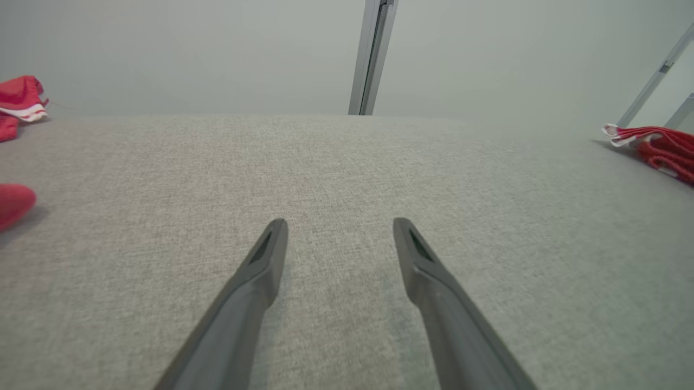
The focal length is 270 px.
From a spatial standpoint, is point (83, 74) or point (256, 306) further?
point (83, 74)

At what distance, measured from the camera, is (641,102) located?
2.773ft

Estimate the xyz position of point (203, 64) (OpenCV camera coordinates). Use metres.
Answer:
(-0.255, -0.222, 0.475)

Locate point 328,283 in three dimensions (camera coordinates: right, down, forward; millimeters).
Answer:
(-7, 40, 113)

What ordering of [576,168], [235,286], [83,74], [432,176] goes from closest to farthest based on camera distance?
[235,286], [432,176], [576,168], [83,74]

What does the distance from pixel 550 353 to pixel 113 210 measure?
0.672ft

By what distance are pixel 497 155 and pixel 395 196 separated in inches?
5.66

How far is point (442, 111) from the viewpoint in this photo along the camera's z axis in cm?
69.4

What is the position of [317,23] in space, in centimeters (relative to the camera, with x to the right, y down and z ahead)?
(-5.2, -30.4, 48.8)

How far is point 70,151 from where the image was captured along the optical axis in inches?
6.81

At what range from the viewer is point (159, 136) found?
8.08 inches

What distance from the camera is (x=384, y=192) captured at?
171mm

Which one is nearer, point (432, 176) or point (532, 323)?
point (532, 323)

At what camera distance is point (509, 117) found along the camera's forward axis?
769mm

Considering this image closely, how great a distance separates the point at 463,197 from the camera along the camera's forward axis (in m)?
0.18

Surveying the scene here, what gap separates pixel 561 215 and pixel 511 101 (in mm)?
689

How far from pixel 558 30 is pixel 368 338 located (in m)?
0.87

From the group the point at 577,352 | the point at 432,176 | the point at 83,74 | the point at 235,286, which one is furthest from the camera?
the point at 83,74

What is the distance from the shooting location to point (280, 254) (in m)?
0.09

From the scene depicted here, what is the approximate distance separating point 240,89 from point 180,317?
0.51 metres

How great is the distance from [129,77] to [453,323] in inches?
23.63

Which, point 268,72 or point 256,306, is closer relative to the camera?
point 256,306

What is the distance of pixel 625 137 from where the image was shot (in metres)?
0.33
